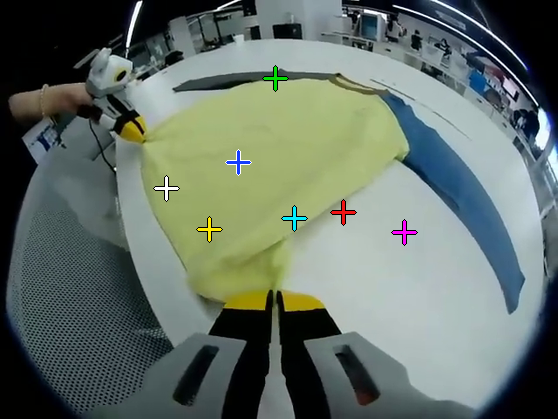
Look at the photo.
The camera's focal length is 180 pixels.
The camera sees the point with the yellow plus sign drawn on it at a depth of 15.4 centimeters.
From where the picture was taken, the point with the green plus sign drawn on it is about 33.1 centimeters away.
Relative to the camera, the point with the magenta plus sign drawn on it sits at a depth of 13.3 centimeters.
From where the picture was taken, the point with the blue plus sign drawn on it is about 19.1 centimeters away.
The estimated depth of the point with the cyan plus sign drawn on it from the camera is 14.2 centimeters.
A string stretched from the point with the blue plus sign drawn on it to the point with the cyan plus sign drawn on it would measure 9.3 centimeters.
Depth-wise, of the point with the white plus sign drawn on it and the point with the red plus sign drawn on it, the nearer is the point with the red plus sign drawn on it.
